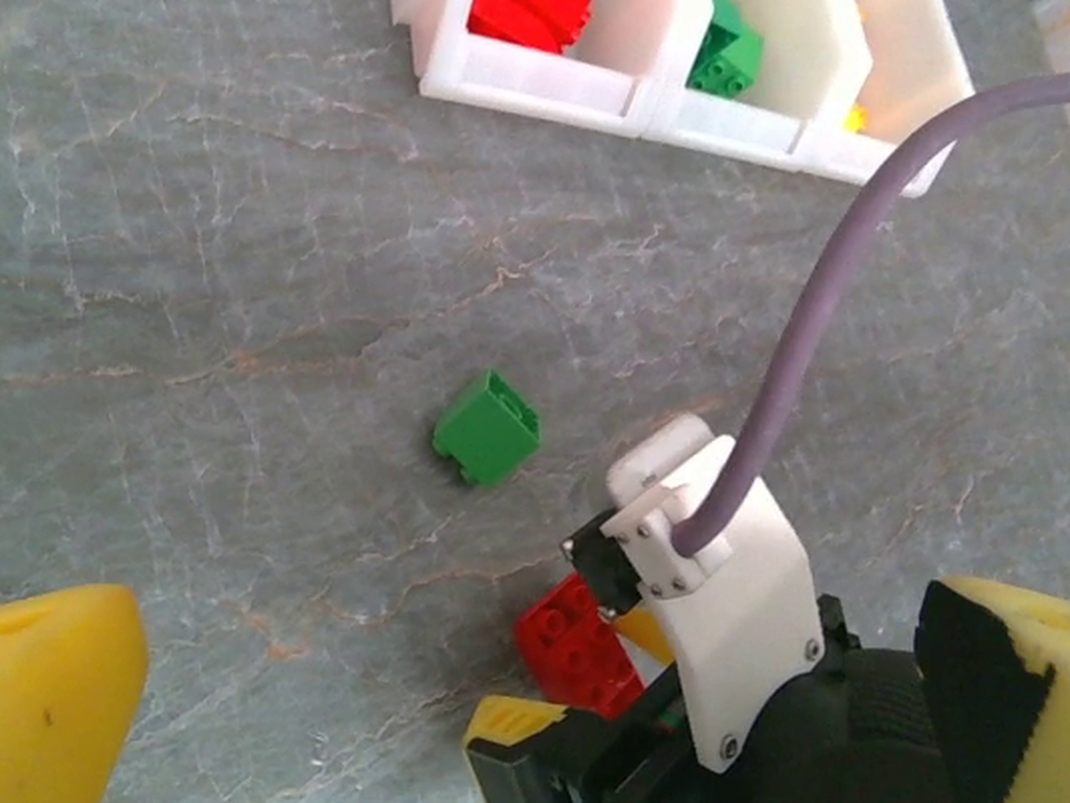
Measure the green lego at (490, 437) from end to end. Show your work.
Physical span ≈ 3.5 cm
Edges: (455, 402), (518, 465)
Span in the image = √((518 - 455)² + (465 - 402)²) = 89 px
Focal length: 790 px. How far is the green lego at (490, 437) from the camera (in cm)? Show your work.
Distance = focal length · physical span / span in the image = 790 · 3.5 / 89 = 31.1 cm
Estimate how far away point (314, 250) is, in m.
0.318
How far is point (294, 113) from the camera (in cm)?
33.2
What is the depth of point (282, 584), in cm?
27.3
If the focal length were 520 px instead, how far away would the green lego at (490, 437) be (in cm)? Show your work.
Distance = focal length · physical span / span in the image = 520 · 3.5 / 89 = 20.4 cm
